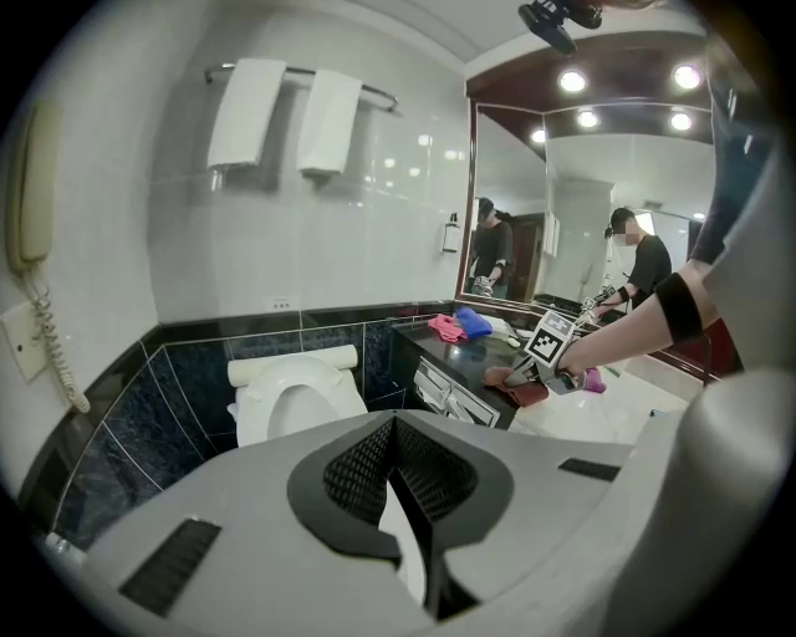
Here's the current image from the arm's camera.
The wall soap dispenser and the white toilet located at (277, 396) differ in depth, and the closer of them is the white toilet.
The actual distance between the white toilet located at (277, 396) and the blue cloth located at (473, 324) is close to 26.3 inches.
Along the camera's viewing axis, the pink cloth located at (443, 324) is 29.6 inches out.
